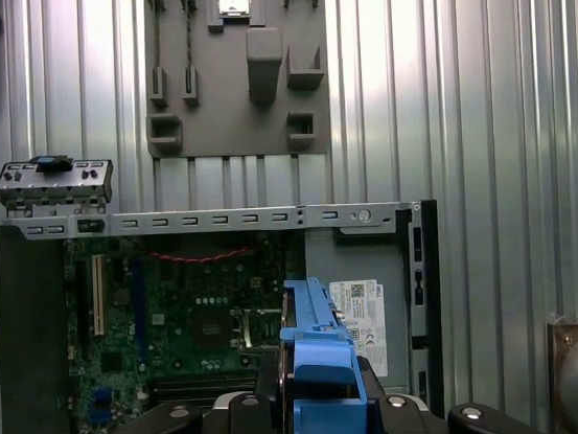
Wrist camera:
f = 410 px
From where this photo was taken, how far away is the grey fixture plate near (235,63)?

About 18.5 inches

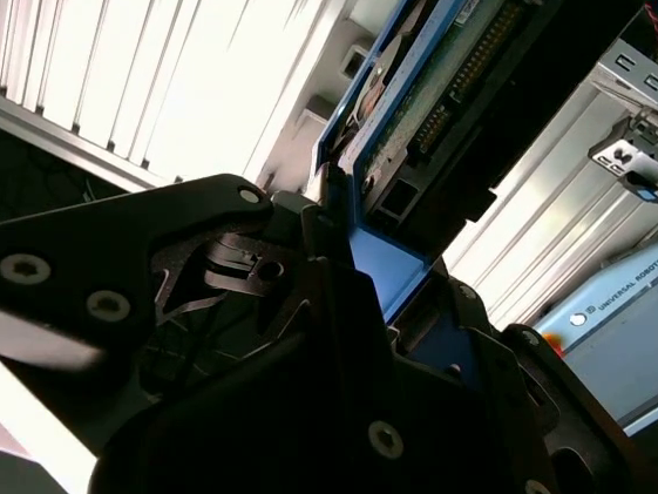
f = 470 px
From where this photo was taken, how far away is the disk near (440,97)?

About 4.7 inches

